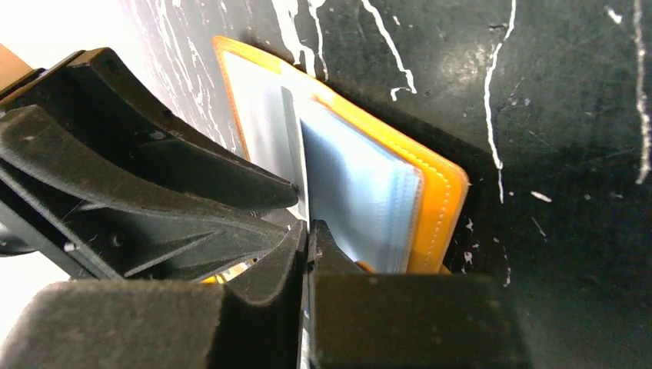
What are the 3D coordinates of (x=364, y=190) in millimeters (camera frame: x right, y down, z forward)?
(13, 1, 120)

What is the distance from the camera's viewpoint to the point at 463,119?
8.7 cm

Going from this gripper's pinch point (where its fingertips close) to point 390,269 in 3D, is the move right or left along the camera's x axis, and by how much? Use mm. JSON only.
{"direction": "right", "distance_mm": 32}

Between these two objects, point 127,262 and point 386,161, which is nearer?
point 386,161

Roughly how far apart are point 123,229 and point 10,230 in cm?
3.9

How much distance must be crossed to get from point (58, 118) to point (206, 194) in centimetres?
7.5

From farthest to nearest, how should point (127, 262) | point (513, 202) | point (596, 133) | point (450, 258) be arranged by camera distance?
1. point (127, 262)
2. point (450, 258)
3. point (513, 202)
4. point (596, 133)

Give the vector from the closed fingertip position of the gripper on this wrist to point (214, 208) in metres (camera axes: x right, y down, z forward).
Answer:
(-0.043, -0.008, 0.001)

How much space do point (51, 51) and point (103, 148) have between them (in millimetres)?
595

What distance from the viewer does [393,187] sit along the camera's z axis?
0.106 meters

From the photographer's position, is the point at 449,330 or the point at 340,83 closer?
the point at 449,330

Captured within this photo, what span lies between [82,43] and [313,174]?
64.1 cm

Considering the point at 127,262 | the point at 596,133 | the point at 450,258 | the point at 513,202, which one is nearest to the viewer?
the point at 596,133

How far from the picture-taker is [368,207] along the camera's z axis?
122 millimetres

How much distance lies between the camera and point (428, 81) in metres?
0.091

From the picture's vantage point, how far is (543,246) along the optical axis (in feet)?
0.277

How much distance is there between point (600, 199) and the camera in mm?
69

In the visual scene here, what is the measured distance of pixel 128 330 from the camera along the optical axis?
3.0 centimetres

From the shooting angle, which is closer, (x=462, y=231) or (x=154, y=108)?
(x=462, y=231)

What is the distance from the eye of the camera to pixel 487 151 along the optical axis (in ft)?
0.281

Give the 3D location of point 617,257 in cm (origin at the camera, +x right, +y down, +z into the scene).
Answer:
(6.3, 1.5, 7.1)

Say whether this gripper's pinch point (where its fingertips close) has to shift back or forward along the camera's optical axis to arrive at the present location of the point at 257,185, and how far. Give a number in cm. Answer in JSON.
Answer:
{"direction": "forward", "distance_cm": 3.7}

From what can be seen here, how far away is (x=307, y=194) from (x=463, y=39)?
109 millimetres

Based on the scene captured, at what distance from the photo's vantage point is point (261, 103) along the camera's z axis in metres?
0.174

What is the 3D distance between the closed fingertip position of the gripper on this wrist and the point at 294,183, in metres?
0.043

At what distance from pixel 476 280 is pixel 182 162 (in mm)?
170

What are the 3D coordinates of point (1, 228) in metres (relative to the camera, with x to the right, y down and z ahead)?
(-0.138, 0.017, 0.140)
